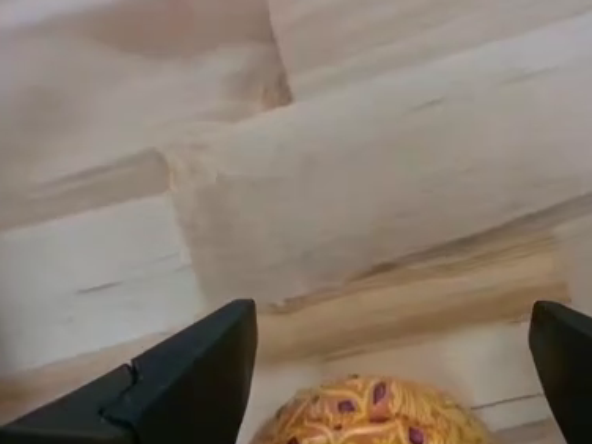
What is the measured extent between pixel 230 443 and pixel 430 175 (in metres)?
0.07

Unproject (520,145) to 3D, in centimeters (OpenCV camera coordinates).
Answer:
(5.2, -1.8, 11.3)

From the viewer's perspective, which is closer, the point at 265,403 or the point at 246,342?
the point at 246,342

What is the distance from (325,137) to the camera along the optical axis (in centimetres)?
12.1

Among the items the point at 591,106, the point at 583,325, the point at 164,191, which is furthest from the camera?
the point at 164,191

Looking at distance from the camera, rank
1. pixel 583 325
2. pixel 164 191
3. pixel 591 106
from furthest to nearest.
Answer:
pixel 164 191 → pixel 591 106 → pixel 583 325

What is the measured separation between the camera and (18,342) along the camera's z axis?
140 mm

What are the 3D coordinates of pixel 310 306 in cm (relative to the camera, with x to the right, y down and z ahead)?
(0.4, 2.1, 12.5)

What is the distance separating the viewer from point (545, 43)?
0.361 feet

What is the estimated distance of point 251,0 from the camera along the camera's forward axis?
0.396 ft

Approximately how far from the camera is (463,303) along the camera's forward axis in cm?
11.8

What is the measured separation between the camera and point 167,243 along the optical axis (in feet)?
0.43

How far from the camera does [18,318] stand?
13.9 centimetres

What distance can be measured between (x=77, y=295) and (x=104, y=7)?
0.234 ft

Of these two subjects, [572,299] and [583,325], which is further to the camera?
[572,299]

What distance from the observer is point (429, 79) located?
11.5cm

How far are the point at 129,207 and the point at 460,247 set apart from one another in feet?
0.27

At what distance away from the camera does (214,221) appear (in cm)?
12.9

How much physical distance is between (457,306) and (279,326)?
1.72 inches

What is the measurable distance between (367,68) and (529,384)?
0.276ft

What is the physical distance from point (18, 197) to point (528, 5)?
0.429 ft

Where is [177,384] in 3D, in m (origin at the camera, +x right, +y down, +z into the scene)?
(-0.016, 0.022, 0.071)

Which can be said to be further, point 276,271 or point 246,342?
point 276,271
